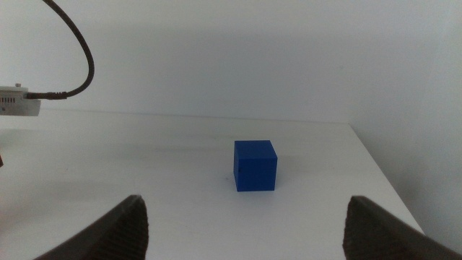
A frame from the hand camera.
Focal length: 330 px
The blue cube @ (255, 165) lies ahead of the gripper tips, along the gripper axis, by 274 mm.
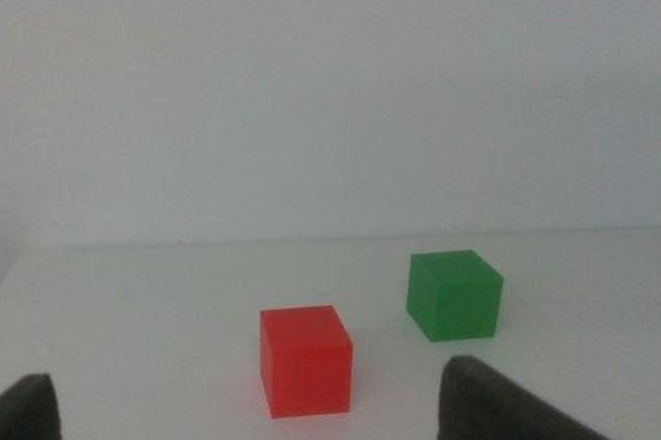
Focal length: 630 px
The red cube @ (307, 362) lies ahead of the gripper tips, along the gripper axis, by 227 mm.
